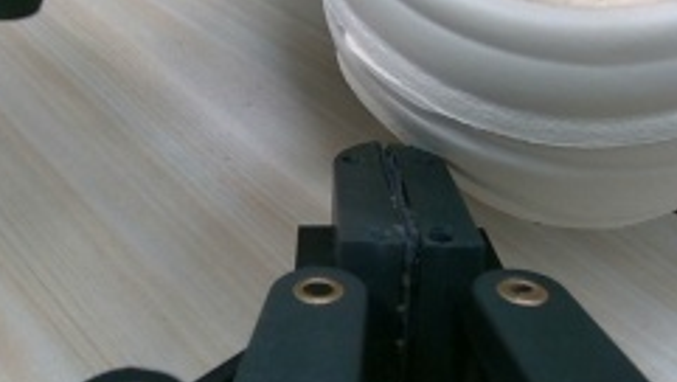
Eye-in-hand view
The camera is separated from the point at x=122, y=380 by 5.8 cm.
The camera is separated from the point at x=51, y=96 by 24.0 cm.
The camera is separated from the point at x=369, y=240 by 8.0 cm.
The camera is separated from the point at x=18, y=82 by 24.4 cm.
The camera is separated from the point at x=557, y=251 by 20.5 cm.
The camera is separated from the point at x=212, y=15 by 26.6 cm.
